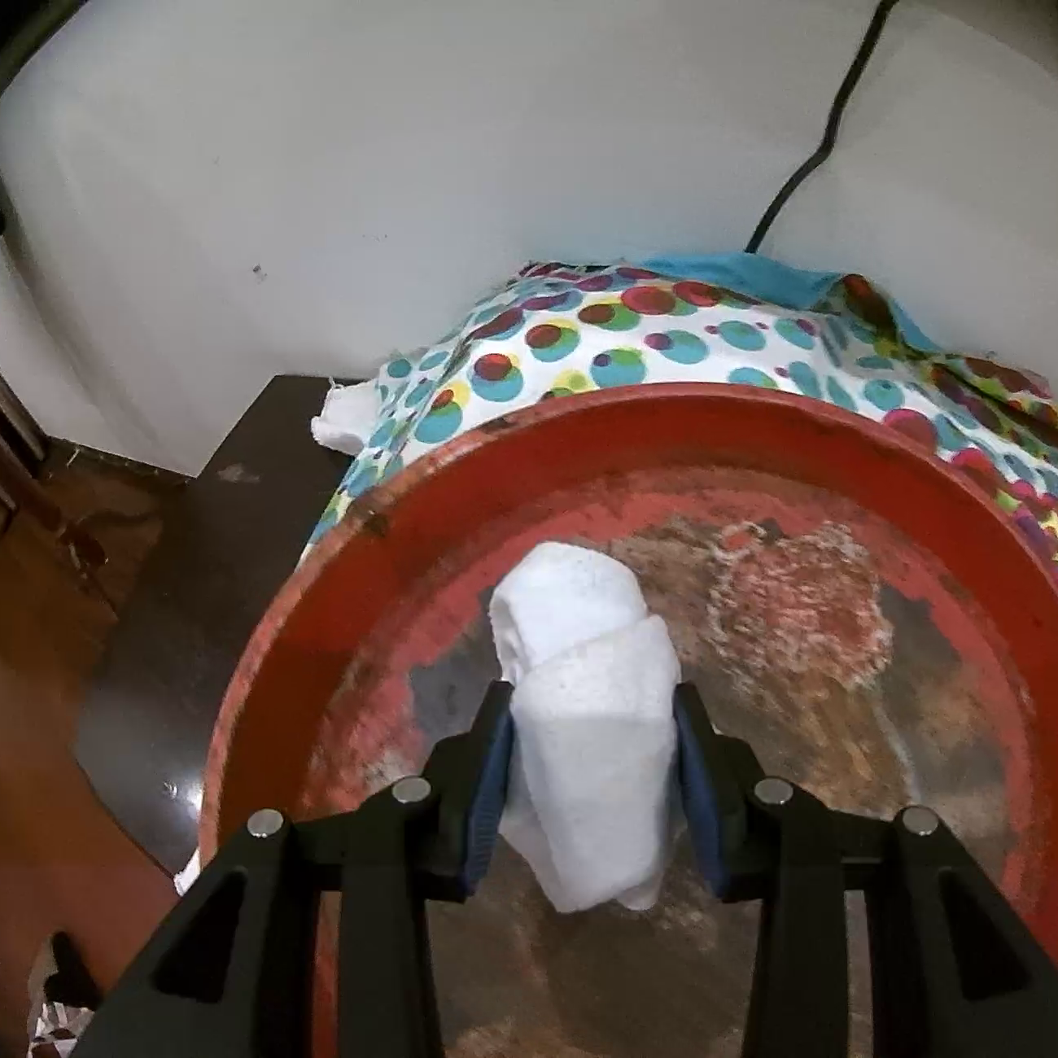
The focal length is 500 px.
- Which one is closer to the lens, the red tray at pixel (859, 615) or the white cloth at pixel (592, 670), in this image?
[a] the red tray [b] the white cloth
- [b] the white cloth
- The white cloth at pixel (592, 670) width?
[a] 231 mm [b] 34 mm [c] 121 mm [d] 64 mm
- [b] 34 mm
